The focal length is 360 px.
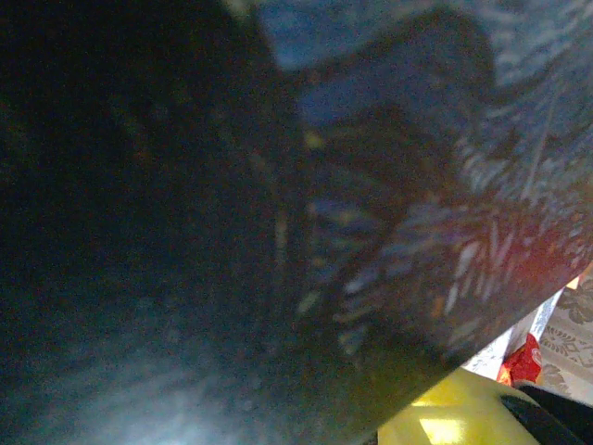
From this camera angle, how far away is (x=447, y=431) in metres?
0.054

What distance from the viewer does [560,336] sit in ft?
1.762

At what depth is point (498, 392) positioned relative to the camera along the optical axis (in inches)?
2.41

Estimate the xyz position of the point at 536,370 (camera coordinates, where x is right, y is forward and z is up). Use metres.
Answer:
(0.261, 0.395, -0.163)

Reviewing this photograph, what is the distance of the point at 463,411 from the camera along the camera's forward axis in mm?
58

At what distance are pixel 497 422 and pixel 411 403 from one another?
0.043 feet

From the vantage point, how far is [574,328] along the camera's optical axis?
0.528 m

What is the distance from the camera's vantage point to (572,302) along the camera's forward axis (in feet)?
1.756

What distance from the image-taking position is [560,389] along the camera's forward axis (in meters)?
0.527

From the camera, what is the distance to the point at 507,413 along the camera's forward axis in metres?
0.057

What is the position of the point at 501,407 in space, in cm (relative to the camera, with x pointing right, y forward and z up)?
(3.3, 5.8, -3.0)

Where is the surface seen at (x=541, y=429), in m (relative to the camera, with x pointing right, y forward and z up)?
(0.037, 0.055, -0.032)

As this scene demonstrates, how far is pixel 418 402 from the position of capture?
6.0cm
